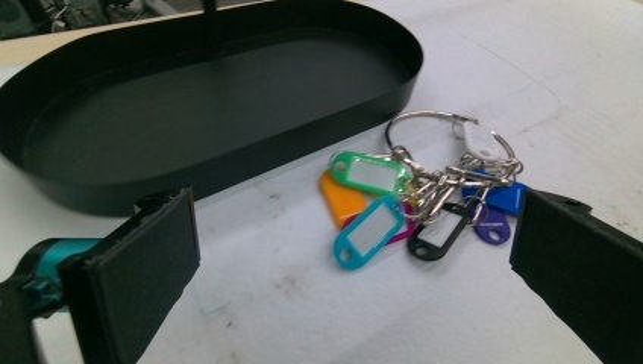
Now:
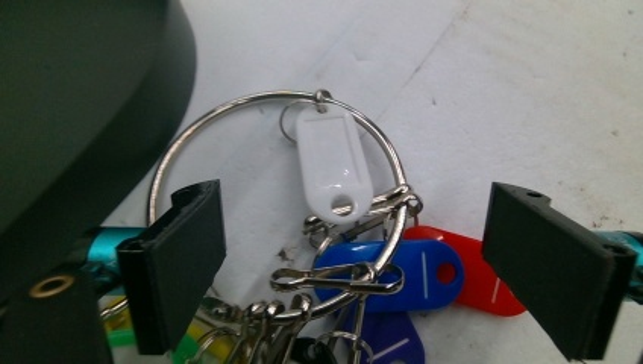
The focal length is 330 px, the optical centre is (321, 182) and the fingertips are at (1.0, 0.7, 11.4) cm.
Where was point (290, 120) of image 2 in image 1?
[456, 127]
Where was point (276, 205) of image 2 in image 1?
[443, 156]
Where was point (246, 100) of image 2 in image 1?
[434, 113]
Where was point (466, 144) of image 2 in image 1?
[547, 167]
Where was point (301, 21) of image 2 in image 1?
[466, 94]
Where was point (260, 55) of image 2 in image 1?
[443, 100]
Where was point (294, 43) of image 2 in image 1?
[462, 101]
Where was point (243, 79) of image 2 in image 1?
[433, 106]
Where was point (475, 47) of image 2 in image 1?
[559, 132]
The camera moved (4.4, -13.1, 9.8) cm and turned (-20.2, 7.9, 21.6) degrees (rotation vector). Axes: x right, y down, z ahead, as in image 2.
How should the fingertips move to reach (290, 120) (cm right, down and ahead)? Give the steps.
Same point in image 1: (456, 127)
Lens distortion: small
Without the rotation = (456, 127) rotated by (20.2, -7.9, -21.6) degrees = (367, -43)
Parallax in y = -43 - 120 = -163 px
Pixels from centre = -43 - 182 = -225 px
Depth = (focal length · move down - pixels from centre · move ahead) / parallax = (330 · (-13.1) - (-225) · 9.8) / (-163) = (-4323 - (-2205)) / (-163) = -2118 / (-163) = 13.0 cm
Right of the camera = (x - centre x) · depth / focal length = (290 - 321) · 13.0 / 330 = -1.2 cm
Down from the camera = (y - centre y) · depth / focal length = (120 - 182) · 13.0 / 330 = -2.4 cm
From the fingertips = (right, down, depth) - fingertips = (-1.2, -2.4, 13.0) - (1.0, 0.7, 11.4) = (-2.2, -3.1, 1.6) cm
Would the fingertips close on that exact spot? no
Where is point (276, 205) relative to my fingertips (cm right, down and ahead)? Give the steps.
Same point in image 1: (443, 156)
Lens distortion: small
Without the rotation = (443, 156) rotated by (20.2, -7.9, -21.6) degrees = (363, -4)
Parallax in y = -4 - 205 = -209 px
Pixels from centre = -4 - 182 = -186 px
Depth = (focal length · move down - pixels from centre · move ahead) / parallax = (330 · (-13.1) - (-186) · 9.8) / (-209) = (-4323 - (-1822.8)) / (-209) = -2500.2 / (-209) = 12.0 cm
Right of the camera = (x - centre x) · depth / focal length = (276 - 321) · 12.0 / 330 = -1.6 cm
Down from the camera = (y - centre y) · depth / focal length = (205 - 182) · 12.0 / 330 = 0.8 cm
From the fingertips = (right, down, depth) - fingertips = (-1.6, 0.8, 12.0) - (1.0, 0.7, 11.4) = (-2.6, 0.1, 0.6) cm
Would the fingertips close on that exact spot? maybe
